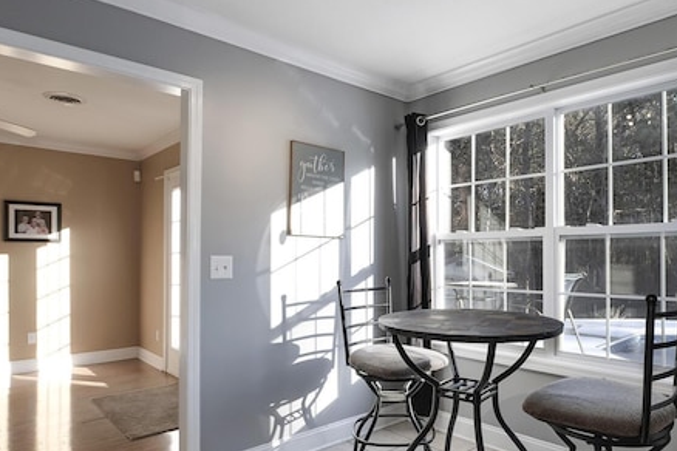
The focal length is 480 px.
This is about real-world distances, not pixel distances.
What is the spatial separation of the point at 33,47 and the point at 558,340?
302cm

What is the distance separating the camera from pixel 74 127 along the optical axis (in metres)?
4.79

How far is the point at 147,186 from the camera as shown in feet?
18.9

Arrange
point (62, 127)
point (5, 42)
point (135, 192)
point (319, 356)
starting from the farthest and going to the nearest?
point (135, 192)
point (62, 127)
point (319, 356)
point (5, 42)

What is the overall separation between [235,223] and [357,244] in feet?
3.16

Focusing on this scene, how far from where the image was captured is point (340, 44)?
116 inches

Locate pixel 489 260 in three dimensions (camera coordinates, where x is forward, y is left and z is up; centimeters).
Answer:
(316, -102, -24)

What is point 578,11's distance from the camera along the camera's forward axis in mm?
2495

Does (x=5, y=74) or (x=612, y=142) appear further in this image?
(x=5, y=74)

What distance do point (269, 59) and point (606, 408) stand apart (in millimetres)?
2503

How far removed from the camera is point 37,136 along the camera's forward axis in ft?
16.9

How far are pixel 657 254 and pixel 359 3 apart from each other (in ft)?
6.57

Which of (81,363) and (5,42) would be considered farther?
(81,363)

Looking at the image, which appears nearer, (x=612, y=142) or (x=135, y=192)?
(x=612, y=142)

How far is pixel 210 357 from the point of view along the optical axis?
2588mm

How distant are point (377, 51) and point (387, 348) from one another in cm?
184

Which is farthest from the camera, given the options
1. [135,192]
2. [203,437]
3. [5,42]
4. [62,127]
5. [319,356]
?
[135,192]

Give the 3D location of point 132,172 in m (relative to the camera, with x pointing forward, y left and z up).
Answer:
(5.87, 2.44, 0.62)

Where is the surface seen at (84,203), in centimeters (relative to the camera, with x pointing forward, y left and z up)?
(551, 282, 24)

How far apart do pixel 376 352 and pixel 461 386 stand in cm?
52

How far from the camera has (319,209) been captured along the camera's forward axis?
3.11 metres

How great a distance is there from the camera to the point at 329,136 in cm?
322

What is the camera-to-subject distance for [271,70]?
9.63ft
